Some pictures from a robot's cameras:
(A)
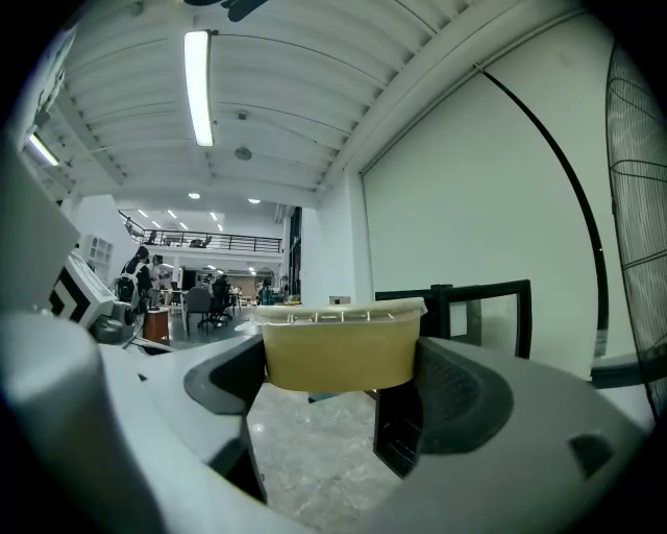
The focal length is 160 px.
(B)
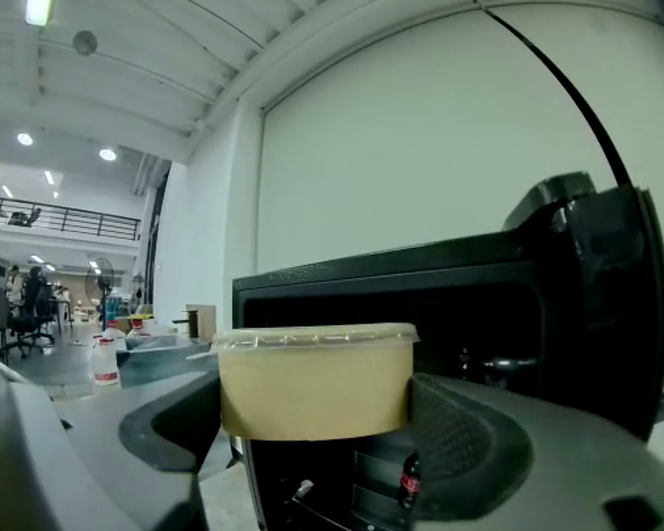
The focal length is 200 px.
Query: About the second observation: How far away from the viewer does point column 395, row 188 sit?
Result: Depth: 0.72 meters.
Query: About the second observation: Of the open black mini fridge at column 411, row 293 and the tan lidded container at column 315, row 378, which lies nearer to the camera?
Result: The tan lidded container, by the look of it.
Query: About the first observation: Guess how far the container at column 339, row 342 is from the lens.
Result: About 0.09 meters from the camera.
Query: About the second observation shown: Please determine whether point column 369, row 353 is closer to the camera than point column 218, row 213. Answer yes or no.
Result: yes
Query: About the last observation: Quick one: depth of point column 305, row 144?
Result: It's 1.03 meters away.
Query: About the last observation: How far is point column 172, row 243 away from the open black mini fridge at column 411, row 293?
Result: Close to 2.41 meters.
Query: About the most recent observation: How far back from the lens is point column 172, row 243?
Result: Maybe 1.76 meters.
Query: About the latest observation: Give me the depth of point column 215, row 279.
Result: Roughly 1.03 meters.
